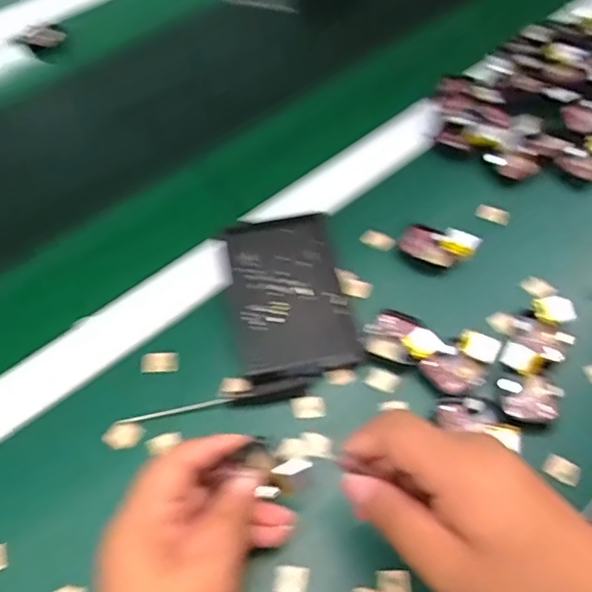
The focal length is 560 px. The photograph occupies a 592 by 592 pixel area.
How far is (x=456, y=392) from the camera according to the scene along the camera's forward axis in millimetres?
402

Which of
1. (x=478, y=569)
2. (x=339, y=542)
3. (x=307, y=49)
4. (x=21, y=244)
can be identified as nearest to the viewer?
(x=478, y=569)

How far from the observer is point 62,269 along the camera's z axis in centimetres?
82.1

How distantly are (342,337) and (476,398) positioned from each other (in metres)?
0.103

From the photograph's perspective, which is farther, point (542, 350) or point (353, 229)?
point (353, 229)

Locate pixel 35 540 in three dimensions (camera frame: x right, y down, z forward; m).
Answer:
(-0.197, 0.185, 0.423)

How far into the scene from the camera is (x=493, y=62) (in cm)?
58.7

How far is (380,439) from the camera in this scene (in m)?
0.283

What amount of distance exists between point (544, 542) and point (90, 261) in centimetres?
73.3

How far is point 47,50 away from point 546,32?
0.565m

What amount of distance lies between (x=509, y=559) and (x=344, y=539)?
139 millimetres

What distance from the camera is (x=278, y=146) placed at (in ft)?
3.623

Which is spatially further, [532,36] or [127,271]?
[127,271]

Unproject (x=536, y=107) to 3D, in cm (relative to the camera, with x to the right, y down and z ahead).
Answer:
(23.7, -18.6, 56.0)

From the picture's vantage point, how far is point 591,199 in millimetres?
534

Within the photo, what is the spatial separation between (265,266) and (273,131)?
2.320ft

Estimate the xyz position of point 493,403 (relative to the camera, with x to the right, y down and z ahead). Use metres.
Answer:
(0.139, 0.076, 0.399)

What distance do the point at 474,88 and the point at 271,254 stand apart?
0.944ft

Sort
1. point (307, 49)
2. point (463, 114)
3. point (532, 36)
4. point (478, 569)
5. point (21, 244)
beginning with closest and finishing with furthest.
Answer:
point (478, 569) → point (463, 114) → point (532, 36) → point (21, 244) → point (307, 49)

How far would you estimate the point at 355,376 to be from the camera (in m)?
0.415

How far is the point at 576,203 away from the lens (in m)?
0.538

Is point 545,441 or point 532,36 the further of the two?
point 532,36

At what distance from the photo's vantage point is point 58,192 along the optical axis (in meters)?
0.837
